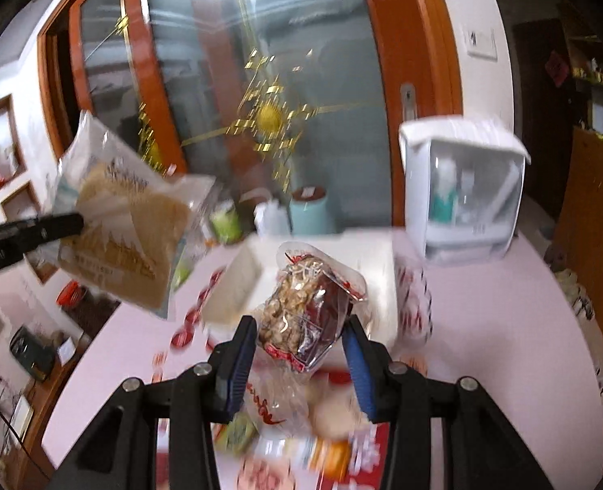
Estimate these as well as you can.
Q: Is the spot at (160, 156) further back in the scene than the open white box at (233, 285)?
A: Yes
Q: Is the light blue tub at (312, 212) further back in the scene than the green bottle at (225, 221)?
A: No
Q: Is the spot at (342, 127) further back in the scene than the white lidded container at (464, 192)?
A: Yes
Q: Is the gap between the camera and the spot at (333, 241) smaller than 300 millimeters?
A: No
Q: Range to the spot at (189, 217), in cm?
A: 18.6 centimeters.
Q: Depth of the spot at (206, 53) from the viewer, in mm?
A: Close to 491 millimeters.
